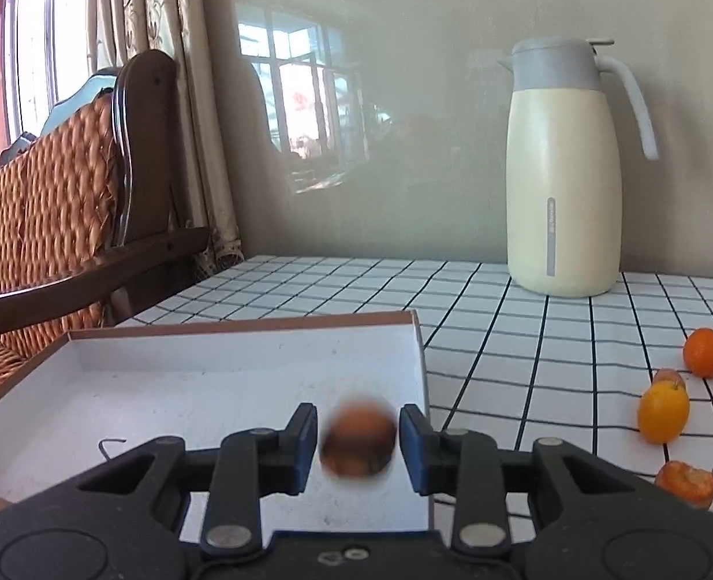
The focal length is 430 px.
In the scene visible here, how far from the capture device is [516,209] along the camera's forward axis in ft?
1.421

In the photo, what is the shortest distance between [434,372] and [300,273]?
326mm

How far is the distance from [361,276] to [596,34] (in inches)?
17.97

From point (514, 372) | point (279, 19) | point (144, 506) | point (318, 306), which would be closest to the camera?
point (144, 506)

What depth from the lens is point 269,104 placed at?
0.674 meters

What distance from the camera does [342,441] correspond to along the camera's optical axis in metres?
0.125

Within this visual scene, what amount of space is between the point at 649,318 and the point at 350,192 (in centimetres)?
46.5

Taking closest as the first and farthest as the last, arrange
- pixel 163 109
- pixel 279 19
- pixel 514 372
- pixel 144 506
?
pixel 144 506 < pixel 514 372 < pixel 279 19 < pixel 163 109

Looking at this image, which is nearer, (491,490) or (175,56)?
(491,490)

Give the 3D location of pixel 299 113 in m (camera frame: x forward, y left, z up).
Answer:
(0.657, 0.092, 0.287)

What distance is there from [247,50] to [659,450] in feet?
2.573

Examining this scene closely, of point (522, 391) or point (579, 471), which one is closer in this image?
point (579, 471)

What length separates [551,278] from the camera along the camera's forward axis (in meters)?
0.417

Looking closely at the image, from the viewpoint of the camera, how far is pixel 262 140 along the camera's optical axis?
2.314ft

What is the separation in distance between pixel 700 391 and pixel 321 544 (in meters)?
0.315

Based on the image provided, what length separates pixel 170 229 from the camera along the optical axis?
27.87 inches

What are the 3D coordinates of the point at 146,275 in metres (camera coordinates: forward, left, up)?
(0.636, 0.337, 0.026)

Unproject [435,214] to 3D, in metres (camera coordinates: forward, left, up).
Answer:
(0.609, -0.113, 0.109)

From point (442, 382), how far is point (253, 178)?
0.563 metres

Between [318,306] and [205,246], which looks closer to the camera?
[318,306]

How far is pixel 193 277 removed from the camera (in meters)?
0.744

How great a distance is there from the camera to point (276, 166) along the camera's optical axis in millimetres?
711

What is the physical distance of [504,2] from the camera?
1.506ft
